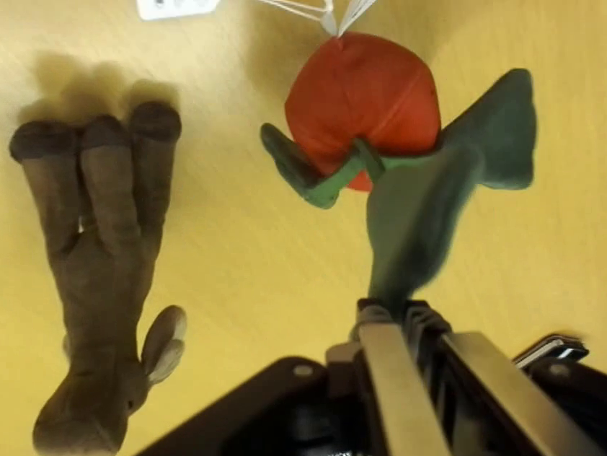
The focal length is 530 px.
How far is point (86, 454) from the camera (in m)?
0.283
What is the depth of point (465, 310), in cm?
58.3
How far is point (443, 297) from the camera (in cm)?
55.6
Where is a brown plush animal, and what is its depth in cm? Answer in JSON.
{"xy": [96, 167], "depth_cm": 30.9}
